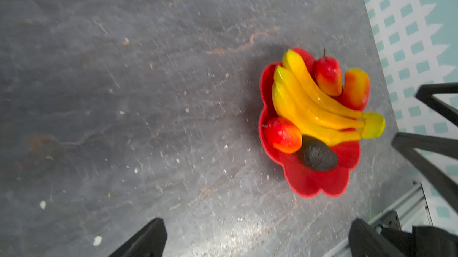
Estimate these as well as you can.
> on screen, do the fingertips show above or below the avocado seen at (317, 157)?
below
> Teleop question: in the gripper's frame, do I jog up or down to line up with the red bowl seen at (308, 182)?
down
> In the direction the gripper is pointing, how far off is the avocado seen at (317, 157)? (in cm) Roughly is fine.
19
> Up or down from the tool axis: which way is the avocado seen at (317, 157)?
down
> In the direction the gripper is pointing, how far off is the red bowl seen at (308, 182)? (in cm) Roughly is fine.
18
